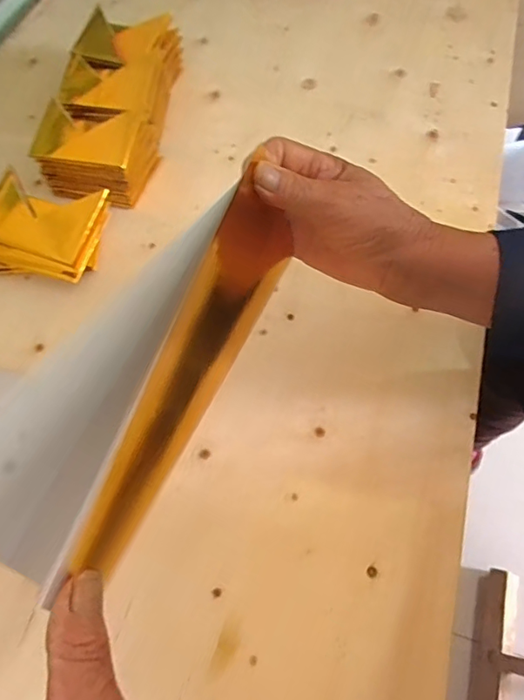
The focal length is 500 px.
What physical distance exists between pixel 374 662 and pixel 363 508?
0.310 feet

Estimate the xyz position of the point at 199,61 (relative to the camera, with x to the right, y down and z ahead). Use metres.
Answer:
(-0.077, -0.356, 0.614)

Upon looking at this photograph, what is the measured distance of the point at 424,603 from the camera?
34.1 centimetres

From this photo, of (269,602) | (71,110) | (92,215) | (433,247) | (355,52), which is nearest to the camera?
(433,247)

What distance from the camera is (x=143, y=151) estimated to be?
504 millimetres

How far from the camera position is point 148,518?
378 mm

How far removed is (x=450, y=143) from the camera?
0.54 m

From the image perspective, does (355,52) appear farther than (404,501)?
Yes

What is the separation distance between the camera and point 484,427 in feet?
1.95

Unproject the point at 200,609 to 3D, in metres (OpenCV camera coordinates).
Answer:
(-0.042, 0.178, 0.349)

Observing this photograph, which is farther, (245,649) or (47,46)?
(47,46)

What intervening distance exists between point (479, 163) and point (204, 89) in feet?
1.07

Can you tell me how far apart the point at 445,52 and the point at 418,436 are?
50.7 cm

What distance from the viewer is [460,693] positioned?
2.172 ft

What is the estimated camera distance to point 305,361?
0.43m

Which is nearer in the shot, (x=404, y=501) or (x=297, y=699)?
(x=297, y=699)

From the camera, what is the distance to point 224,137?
0.56 metres

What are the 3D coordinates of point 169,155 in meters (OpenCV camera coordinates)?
(-0.100, -0.211, 0.541)

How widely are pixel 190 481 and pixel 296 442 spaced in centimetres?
8.7

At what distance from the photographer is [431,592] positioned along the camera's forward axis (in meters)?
0.34

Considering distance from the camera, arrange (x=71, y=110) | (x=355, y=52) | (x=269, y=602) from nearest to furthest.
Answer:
(x=269, y=602), (x=71, y=110), (x=355, y=52)

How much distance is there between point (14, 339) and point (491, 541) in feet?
2.21

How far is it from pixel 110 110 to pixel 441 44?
0.43 m
